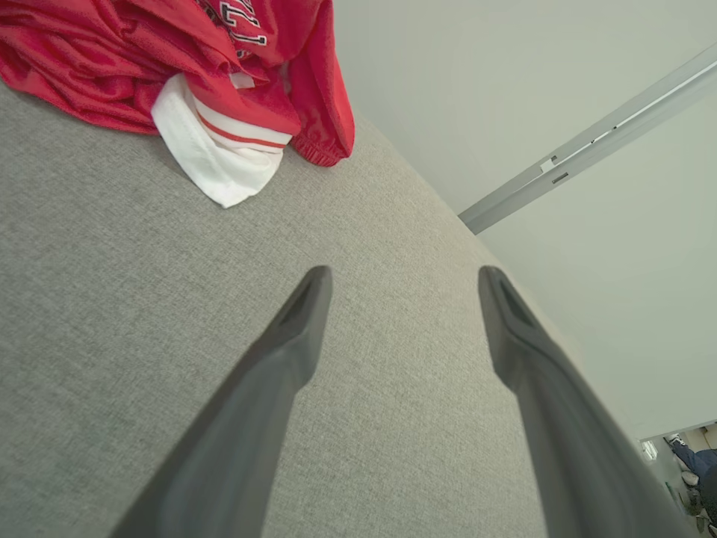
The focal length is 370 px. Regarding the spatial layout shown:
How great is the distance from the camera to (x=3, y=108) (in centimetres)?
16.8

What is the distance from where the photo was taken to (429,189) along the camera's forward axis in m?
0.47

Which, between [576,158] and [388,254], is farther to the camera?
[576,158]

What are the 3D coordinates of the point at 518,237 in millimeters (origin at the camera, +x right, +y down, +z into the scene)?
(387, -77, 844)

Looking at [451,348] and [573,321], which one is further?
[573,321]

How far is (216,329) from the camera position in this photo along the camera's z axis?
18.9 centimetres

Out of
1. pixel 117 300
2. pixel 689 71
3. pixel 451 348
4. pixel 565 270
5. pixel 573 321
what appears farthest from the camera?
pixel 573 321

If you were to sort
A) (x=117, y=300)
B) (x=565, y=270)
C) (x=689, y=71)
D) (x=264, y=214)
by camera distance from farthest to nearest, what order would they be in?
1. (x=565, y=270)
2. (x=689, y=71)
3. (x=264, y=214)
4. (x=117, y=300)

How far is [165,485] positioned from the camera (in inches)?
2.23

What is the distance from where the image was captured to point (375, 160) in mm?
391

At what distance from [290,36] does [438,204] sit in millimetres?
302

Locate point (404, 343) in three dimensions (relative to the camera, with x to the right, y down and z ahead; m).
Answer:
(0.035, 0.055, 0.271)

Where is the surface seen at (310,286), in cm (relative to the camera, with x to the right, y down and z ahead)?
(-1.2, 0.4, 9.3)

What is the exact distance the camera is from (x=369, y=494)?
205mm

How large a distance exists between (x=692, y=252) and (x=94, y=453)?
1077 mm

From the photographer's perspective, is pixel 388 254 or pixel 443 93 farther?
pixel 443 93

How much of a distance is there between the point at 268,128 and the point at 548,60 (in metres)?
0.62

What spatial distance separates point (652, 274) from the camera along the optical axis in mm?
820

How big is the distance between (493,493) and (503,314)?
25.0cm

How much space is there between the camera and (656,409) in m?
1.11

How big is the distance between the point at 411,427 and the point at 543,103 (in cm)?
67.0

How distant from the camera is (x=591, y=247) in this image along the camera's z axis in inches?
32.09

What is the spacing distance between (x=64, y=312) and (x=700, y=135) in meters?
0.95
